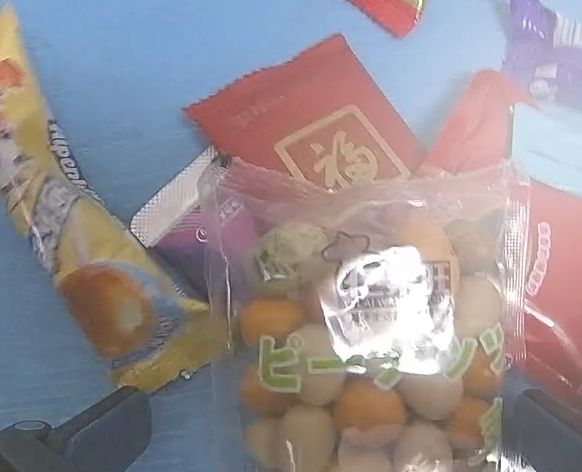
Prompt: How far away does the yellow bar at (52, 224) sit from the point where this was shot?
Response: approx. 12.7 cm

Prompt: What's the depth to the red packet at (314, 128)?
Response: approx. 15.1 cm

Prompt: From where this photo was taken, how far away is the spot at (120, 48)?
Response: approx. 16.5 cm

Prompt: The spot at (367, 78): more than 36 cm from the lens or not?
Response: no

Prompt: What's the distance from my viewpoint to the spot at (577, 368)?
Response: approx. 13.7 cm

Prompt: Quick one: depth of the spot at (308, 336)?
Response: approx. 11.3 cm

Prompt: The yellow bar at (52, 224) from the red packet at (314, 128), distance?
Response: approx. 7.4 cm

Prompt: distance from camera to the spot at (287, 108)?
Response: approx. 15.4 cm

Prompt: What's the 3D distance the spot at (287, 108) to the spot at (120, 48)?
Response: approx. 6.0 cm

